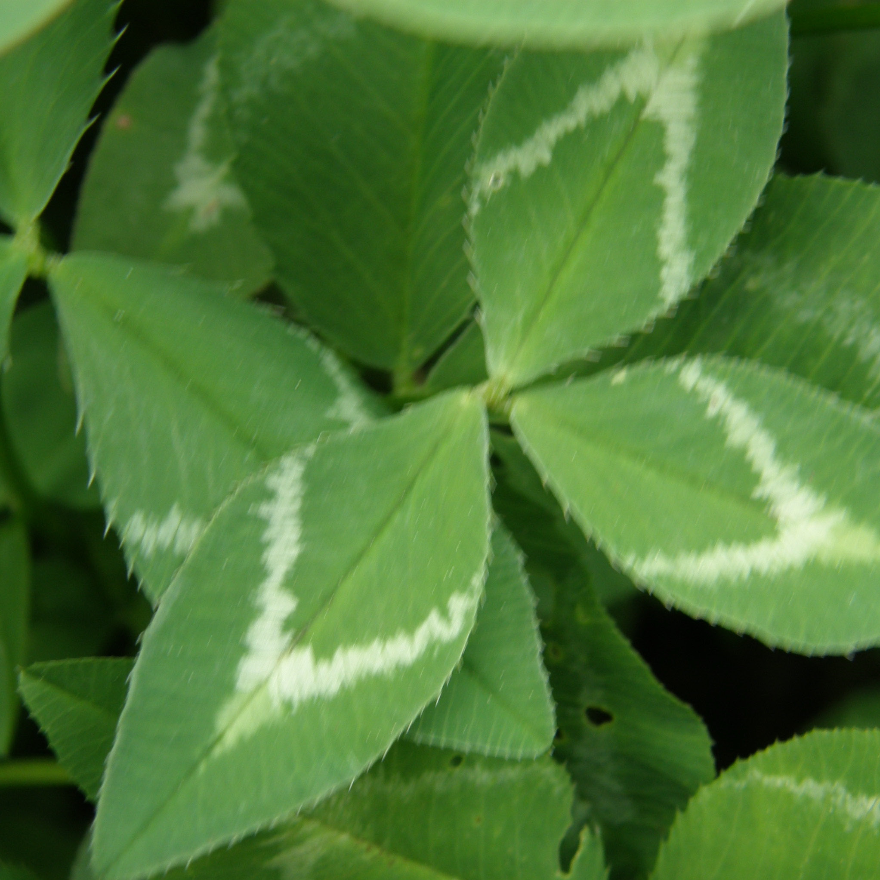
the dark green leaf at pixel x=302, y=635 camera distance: 12.4 cm
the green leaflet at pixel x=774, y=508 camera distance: 12.6 cm
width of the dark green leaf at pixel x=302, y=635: 1.9 cm
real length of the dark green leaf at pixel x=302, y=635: 4.2 cm
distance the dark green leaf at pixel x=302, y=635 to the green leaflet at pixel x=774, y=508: 3.5 cm
